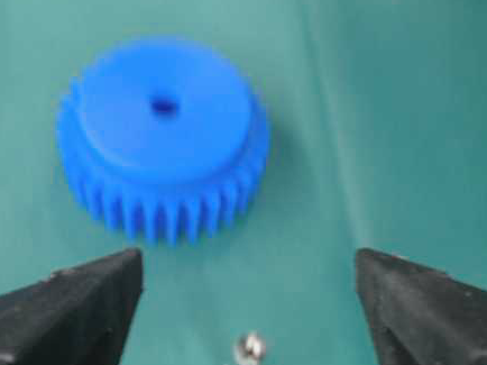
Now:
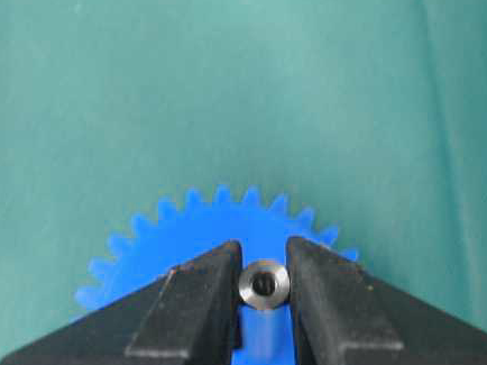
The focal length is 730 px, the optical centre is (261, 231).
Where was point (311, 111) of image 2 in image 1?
[219, 17]
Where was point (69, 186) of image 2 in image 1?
[53, 58]
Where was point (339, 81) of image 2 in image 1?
[238, 1]
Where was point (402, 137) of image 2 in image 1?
[281, 33]
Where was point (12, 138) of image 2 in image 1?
[14, 30]
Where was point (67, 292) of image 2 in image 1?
[51, 119]
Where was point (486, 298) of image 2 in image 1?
[342, 125]
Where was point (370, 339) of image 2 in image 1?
on the gripper
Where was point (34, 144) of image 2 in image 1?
[29, 33]
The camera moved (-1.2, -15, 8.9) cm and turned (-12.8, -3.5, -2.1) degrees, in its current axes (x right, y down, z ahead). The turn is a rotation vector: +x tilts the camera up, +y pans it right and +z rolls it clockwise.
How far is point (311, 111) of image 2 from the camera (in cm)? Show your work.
In image 1: (219, 17)
Lens distortion: small
Without the rotation = (219, 17) rotated by (12.8, 3.5, 2.1) degrees = (274, -176)
Parallax in y = -176 - 111 = -287 px
Pixels from centre = -176 - 231 = -407 px
Depth = (focal length * move down - pixels from centre * move ahead) / parallax = (730 * (-15) - (-407) * 8.9) / (-287) = (-10950 - (-3622.3)) / (-287) = -7327.7 / (-287) = 25.5 cm
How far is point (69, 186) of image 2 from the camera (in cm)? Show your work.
In image 1: (53, 58)
Lens distortion: small
Without the rotation = (53, 58) rotated by (12.8, 3.5, 2.1) degrees = (95, -130)
Parallax in y = -130 - 186 = -316 px
Pixels from centre = -130 - 231 = -361 px
Depth = (focal length * move down - pixels from centre * move ahead) / parallax = (730 * (-15) - (-361) * 8.9) / (-316) = (-10950 - (-3212.9)) / (-316) = -7737.1 / (-316) = 24.5 cm
